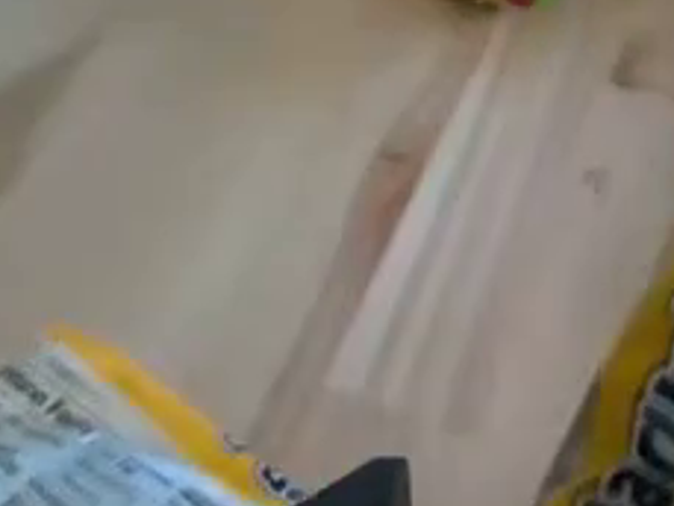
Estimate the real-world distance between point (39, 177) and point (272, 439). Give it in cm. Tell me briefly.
Just about 9.8 cm.
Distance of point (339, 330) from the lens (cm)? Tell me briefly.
About 24.8 cm from the camera.
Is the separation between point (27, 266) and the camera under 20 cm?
No.
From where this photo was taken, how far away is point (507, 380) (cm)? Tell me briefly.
That's 24.2 cm.
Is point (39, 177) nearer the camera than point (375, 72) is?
Yes.
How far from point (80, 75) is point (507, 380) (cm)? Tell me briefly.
It's about 15.2 cm.
